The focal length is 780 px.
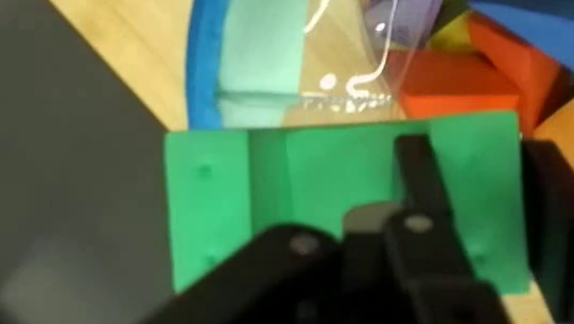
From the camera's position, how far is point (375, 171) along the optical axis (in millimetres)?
174

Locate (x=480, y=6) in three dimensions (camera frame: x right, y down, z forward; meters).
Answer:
(0.088, -0.071, 0.347)

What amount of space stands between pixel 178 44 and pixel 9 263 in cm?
203.7

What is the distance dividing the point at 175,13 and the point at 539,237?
438 mm

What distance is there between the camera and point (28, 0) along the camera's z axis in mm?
1854

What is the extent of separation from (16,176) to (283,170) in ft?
7.09

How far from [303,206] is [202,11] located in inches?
4.01

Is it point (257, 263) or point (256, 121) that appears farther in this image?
point (256, 121)

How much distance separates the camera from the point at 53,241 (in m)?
2.31

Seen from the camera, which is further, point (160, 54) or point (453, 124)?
point (160, 54)

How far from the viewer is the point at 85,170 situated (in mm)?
2116

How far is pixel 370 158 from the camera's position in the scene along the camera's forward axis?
0.572 feet

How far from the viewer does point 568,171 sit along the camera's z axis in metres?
0.15

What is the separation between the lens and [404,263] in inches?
4.51

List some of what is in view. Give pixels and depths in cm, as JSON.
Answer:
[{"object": "notched green block", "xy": [320, 182], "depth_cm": 17.6}]

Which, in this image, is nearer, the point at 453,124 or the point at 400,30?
the point at 453,124

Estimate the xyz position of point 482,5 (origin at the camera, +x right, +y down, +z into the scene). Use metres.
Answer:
(0.089, -0.071, 0.347)

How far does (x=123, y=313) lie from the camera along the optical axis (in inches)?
94.12
